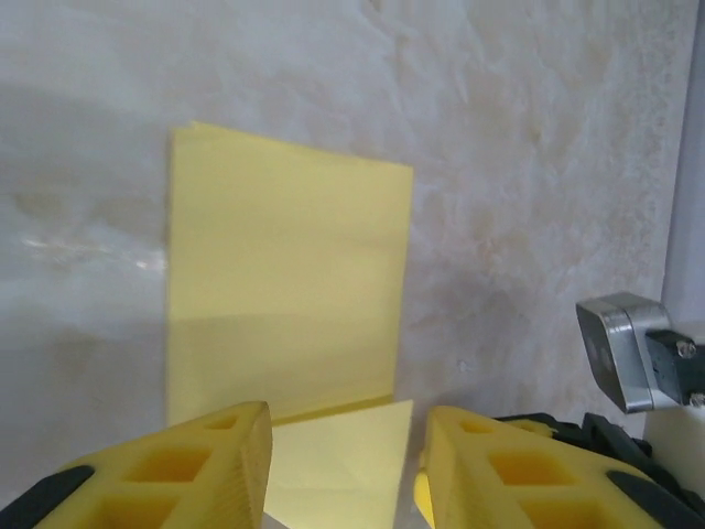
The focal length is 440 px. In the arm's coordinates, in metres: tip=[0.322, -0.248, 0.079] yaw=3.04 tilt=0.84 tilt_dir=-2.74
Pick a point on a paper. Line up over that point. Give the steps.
Paper: pixel (288, 241)
Where the gripper would land: (208, 360)
Gap right in the picture ≈ 0.031 m
Gap up in the picture ≈ 0.037 m
Picture right, in the arm's axes = (cos(yaw), sin(yaw)) = (cos(3.04), sin(3.04)) = (-0.995, 0.101)
Picture up, in the arm's axes = (-sin(yaw), cos(yaw)) = (-0.101, -0.995)
Move = gap right × picture right + gap up × picture up = 0.031 × (-0.995, 0.101) + 0.037 × (-0.101, -0.995) = (-0.035, -0.034) m
Goal = tip + move = (0.322, -0.248) + (-0.035, -0.034) = (0.287, -0.282) m
Distance to move = √((-0.035)² + (-0.034)²) = 0.049 m
Lined up already (within 0.02 m)? 0.049 ≥ 0.02, so no
